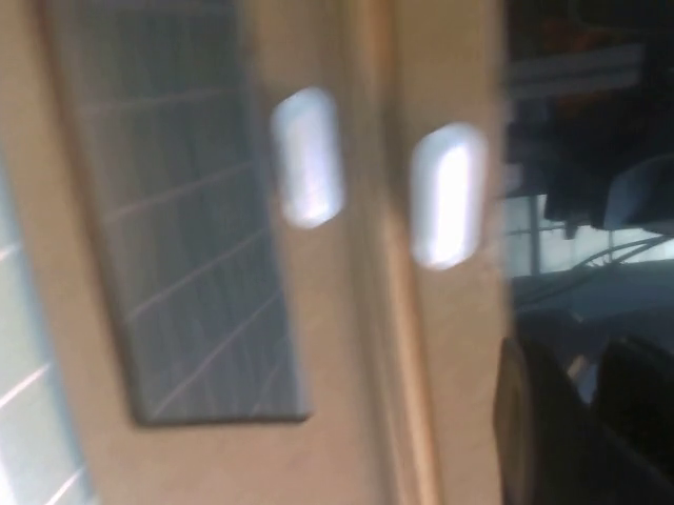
[request] Quick check: width of the white half-round notch at pixel (x=450, y=157)?
[reply] Roughly 0.8 inches.
[request] How long is the white half-round notch at pixel (x=450, y=157) please?
[reply] 1.7 inches end to end.
[request] What is the distance between the camera and the white half-round notch at pixel (x=450, y=157)?
[reply] Around 7.1 inches.
